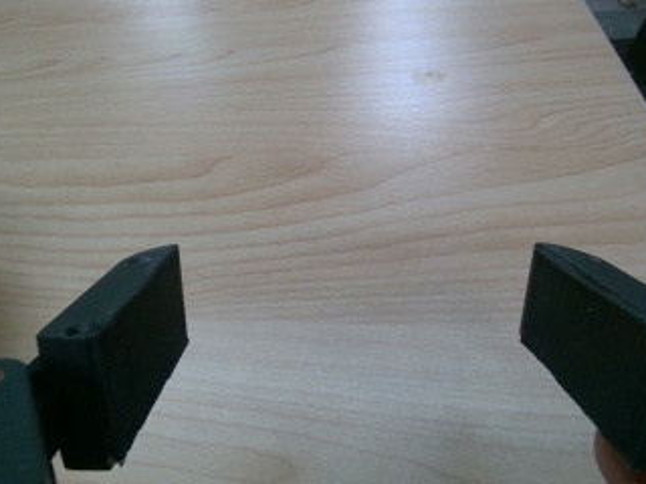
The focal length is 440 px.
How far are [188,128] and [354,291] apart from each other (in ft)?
0.430

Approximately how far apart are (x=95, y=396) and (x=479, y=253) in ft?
0.460

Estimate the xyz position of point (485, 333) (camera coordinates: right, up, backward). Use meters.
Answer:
(0.055, -0.031, -0.148)

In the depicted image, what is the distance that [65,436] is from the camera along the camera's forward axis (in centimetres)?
6.5

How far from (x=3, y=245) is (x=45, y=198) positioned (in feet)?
0.093

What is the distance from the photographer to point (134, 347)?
72mm

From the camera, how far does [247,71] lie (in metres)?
0.256

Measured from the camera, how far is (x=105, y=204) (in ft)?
0.656

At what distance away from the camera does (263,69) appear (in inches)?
10.05

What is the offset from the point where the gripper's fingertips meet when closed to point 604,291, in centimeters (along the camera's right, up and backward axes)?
(4.0, -0.2, 3.9)

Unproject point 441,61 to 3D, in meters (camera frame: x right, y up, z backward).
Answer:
(0.066, 0.101, -0.244)

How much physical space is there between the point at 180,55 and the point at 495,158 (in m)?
0.200

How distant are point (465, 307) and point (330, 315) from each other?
48mm

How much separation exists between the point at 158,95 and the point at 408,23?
158mm

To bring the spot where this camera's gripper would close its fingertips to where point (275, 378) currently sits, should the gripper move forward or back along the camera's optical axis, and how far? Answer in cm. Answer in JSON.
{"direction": "forward", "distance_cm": 3.2}

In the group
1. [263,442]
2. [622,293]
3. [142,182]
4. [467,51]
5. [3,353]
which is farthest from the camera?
[467,51]

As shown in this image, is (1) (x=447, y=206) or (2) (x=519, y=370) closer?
(2) (x=519, y=370)

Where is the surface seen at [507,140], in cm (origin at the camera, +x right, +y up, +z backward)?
(8.5, 4.7, -20.3)

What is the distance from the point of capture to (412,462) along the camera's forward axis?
127 mm

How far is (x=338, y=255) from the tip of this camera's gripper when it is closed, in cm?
6.0

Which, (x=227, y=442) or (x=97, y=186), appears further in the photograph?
(x=97, y=186)

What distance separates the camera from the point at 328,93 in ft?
0.773

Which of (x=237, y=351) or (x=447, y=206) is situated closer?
(x=237, y=351)

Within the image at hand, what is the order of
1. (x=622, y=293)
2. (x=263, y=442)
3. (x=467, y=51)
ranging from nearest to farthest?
(x=622, y=293), (x=263, y=442), (x=467, y=51)

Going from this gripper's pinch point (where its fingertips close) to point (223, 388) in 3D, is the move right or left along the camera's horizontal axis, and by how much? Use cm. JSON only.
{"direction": "left", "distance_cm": 4.1}

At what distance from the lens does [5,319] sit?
16.7cm

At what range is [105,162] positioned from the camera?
21.7 centimetres
